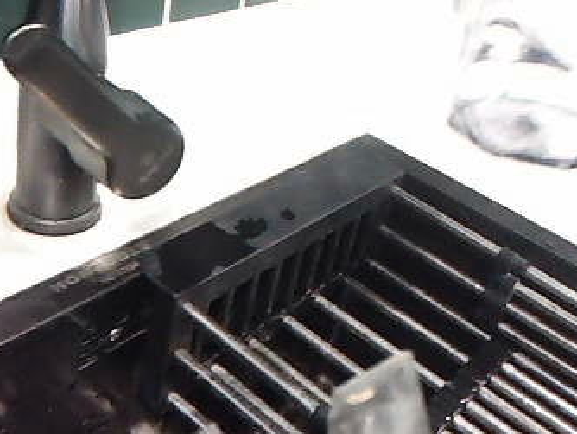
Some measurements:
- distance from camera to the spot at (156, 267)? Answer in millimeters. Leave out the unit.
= 404
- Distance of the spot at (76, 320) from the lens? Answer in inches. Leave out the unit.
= 15
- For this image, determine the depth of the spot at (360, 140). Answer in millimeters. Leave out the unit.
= 558
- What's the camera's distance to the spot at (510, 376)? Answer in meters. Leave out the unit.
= 0.49
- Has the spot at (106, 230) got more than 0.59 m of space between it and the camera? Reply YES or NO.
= NO
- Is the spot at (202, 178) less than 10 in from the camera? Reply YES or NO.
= NO
